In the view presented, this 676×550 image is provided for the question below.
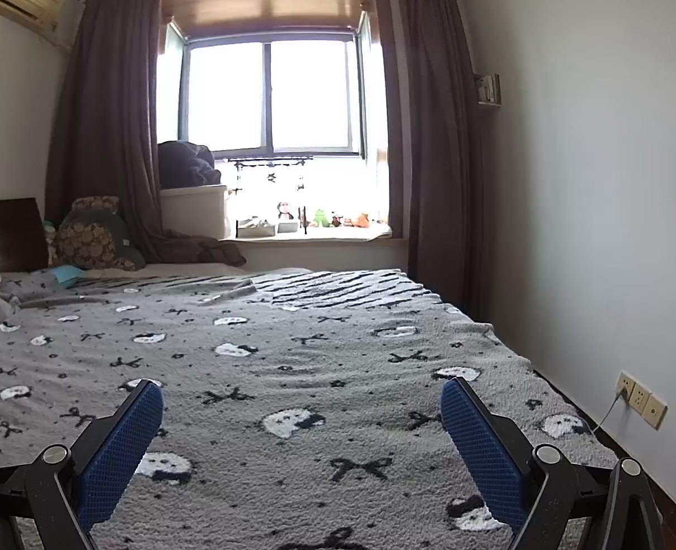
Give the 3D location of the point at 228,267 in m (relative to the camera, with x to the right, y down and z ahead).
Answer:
(-0.561, -0.038, 1.716)

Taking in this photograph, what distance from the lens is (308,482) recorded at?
37.3 cm

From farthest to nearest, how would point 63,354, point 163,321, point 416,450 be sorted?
point 163,321
point 63,354
point 416,450

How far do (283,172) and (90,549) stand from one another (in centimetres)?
255.1

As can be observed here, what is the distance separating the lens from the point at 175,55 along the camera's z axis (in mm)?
2065

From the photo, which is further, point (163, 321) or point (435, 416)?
point (163, 321)

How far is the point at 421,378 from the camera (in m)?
0.623

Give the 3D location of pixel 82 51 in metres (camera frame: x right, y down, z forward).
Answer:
(-1.555, -1.469, 1.387)

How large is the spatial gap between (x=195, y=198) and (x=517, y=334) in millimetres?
1913

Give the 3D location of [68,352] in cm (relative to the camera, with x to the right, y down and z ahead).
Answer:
(-68.2, 19.4, 66.8)

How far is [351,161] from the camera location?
254.0 cm

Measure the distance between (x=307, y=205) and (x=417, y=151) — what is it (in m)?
1.020

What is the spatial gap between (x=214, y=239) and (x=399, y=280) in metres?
1.046

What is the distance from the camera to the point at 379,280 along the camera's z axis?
1377 mm

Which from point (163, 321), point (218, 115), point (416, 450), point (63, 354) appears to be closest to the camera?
point (416, 450)

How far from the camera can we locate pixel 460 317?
0.918 metres

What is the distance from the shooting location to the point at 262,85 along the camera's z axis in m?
2.348

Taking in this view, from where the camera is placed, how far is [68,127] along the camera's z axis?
4.886 feet

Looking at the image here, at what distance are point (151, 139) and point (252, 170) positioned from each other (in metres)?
0.885

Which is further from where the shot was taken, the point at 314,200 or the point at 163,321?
the point at 314,200

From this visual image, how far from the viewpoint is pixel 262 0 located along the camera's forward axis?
6.476 feet

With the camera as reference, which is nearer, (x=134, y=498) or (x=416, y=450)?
(x=134, y=498)

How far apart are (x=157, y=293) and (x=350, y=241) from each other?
1.063 metres
